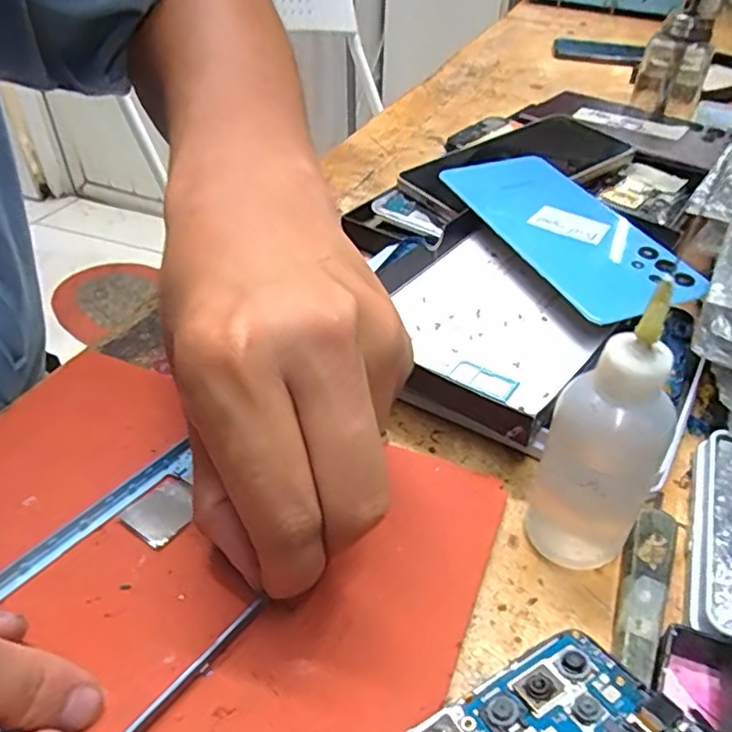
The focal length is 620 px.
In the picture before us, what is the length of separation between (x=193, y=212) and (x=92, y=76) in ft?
0.620

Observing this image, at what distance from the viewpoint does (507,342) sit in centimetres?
28.5

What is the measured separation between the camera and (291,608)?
0.645 ft

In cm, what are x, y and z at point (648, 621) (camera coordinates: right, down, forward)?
(9.1, 8.2, 18.7)

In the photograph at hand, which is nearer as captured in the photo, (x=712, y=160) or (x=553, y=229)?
(x=553, y=229)

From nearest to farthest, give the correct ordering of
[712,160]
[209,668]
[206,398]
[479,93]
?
[206,398]
[209,668]
[712,160]
[479,93]

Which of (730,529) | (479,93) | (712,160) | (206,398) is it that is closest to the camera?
(206,398)

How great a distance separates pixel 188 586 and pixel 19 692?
5.9cm

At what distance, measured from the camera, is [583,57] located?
0.763m

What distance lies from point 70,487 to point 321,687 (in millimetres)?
123

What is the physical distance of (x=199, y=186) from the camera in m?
0.218

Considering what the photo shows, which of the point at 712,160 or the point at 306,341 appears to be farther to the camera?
the point at 712,160

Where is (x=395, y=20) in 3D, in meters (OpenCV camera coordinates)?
(0.089, -0.970, 1.855)

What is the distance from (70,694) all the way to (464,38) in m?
1.958

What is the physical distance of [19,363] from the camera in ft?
1.003

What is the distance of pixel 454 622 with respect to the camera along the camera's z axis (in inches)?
7.60

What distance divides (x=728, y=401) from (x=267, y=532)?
202 mm

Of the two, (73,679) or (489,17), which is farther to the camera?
(489,17)

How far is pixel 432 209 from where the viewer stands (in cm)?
39.2

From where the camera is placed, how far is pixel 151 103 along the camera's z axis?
34.3cm

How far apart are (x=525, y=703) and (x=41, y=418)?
22.0cm

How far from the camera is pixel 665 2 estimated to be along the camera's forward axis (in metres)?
0.914

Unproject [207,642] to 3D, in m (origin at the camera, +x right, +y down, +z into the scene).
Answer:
(-0.049, 0.086, 0.186)
